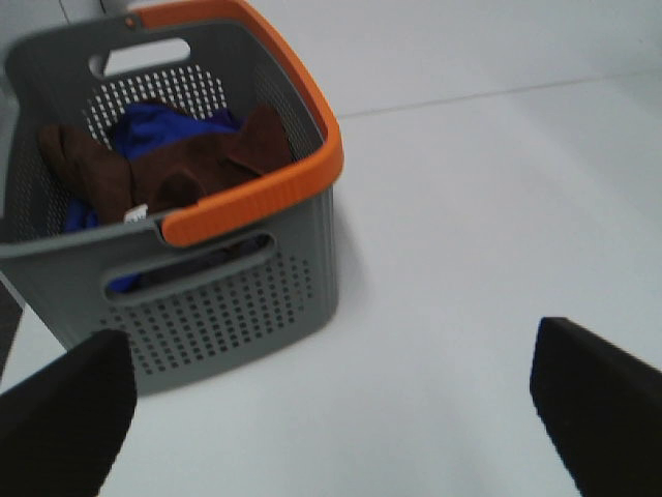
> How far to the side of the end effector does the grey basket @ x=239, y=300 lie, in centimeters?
6.6 cm to the left
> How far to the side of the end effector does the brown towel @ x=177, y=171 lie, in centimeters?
13.3 cm to the left
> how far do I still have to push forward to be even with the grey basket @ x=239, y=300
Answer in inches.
9.9 in
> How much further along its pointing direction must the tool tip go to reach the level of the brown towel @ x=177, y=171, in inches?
14.0 in
